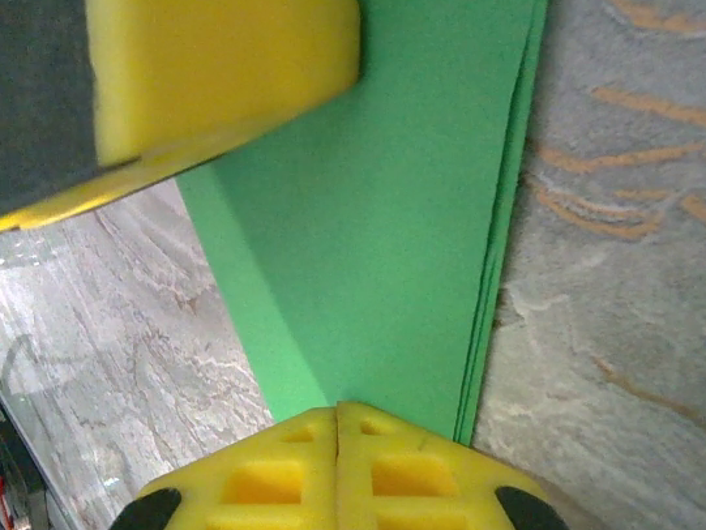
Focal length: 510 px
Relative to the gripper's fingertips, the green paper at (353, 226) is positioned 0 centimetres to the right, 4 centimetres up and 1 centimetre forward.
